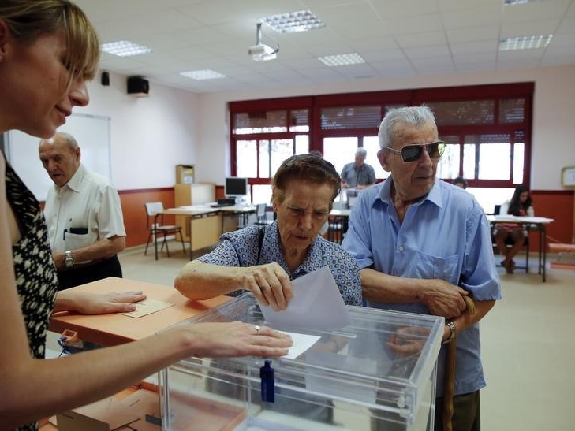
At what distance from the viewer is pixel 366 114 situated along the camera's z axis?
28.9 ft

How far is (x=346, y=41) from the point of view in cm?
604

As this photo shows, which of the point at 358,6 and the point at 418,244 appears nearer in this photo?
the point at 418,244

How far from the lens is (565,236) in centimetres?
766

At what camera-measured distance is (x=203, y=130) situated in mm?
10138

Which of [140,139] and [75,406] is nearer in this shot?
[75,406]

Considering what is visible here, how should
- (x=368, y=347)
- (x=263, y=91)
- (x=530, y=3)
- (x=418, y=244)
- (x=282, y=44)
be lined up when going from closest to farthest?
(x=368, y=347), (x=418, y=244), (x=530, y=3), (x=282, y=44), (x=263, y=91)

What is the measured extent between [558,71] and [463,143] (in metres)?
1.88

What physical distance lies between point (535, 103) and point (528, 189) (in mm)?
1522

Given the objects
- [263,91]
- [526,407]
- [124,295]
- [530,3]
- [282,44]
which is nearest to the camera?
[124,295]

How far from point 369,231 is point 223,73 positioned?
7107 millimetres

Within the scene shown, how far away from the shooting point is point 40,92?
0.63 meters

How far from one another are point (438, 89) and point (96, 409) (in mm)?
8364

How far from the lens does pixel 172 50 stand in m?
6.38

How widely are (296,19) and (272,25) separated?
1.11 feet

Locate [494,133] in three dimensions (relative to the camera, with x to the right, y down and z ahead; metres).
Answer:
(3.80, -1.51, 7.89)

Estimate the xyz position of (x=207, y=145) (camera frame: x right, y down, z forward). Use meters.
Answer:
(-1.92, -1.68, 10.11)

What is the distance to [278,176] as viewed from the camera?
1.41m

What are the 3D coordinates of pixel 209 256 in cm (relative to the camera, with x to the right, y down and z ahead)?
(-25, 13, 138)

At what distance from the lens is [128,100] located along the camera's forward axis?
315 inches

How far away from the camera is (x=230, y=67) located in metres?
7.53

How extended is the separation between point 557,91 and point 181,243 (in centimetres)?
751

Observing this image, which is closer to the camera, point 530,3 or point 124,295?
point 124,295
